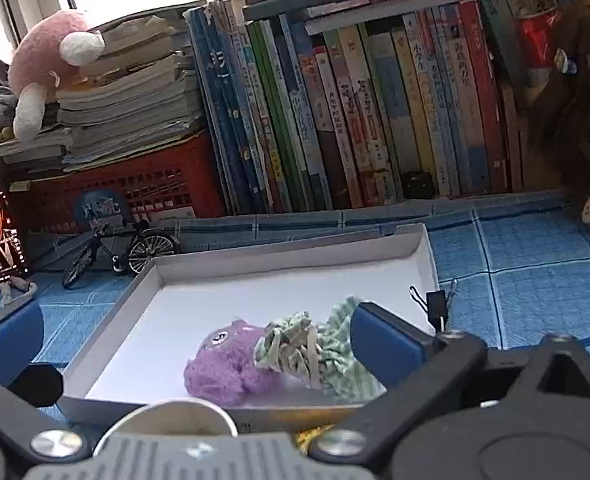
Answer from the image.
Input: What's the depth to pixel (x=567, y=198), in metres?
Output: roughly 0.476 m
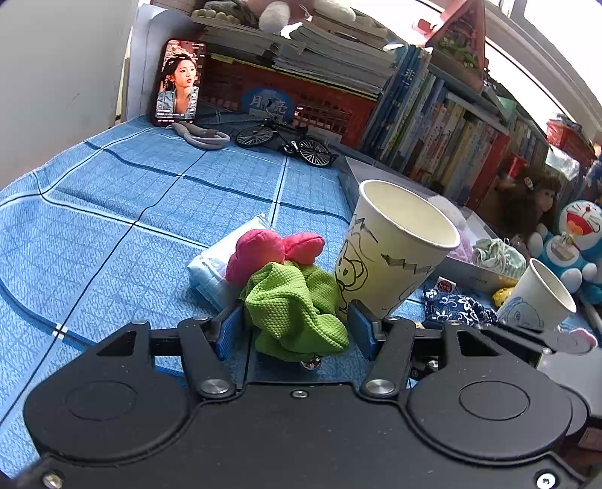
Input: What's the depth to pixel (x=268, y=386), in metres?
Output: roughly 0.061 m
